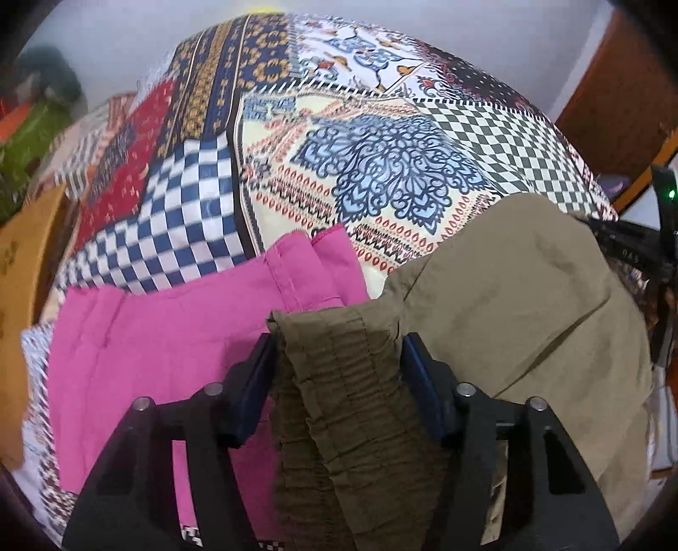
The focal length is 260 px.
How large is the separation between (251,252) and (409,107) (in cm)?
20.4

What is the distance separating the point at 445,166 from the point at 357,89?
0.160m

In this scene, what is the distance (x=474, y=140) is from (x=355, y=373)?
0.862ft

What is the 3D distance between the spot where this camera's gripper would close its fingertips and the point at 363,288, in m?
0.031

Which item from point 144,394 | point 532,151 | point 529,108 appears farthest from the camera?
point 529,108

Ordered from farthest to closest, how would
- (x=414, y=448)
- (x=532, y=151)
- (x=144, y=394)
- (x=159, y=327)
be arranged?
(x=532, y=151) → (x=159, y=327) → (x=144, y=394) → (x=414, y=448)

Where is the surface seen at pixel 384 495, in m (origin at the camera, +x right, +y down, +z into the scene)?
(0.018, 0.092, 0.077)

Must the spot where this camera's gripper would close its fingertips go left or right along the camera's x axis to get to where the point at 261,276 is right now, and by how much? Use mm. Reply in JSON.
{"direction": "left", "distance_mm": 46}

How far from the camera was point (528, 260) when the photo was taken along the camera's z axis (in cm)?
12.2

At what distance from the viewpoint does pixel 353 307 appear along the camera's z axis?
11.9 centimetres

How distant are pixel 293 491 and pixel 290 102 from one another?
0.286m

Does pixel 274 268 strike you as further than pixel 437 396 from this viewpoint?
Yes

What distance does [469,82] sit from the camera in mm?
271

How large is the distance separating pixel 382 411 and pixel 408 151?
6.23 inches

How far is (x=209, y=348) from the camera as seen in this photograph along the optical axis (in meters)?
0.135

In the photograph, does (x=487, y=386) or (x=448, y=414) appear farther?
(x=487, y=386)

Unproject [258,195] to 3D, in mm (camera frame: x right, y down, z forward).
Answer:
(-54, -52, 162)

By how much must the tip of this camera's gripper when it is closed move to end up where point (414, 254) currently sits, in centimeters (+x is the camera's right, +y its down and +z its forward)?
(4.2, -4.6, 1.4)

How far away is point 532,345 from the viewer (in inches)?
3.97

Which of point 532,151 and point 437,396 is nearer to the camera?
point 437,396

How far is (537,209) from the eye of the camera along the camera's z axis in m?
0.136

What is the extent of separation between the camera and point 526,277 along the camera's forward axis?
11.7 cm

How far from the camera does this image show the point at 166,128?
0.183 m

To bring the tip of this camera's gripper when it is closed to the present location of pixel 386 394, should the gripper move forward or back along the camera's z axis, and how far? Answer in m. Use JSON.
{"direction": "back", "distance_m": 0.031}

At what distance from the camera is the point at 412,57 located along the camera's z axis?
0.278m

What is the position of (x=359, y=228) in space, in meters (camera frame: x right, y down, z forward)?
(0.012, -0.027, 0.156)

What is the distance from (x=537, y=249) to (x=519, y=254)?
1.7 centimetres
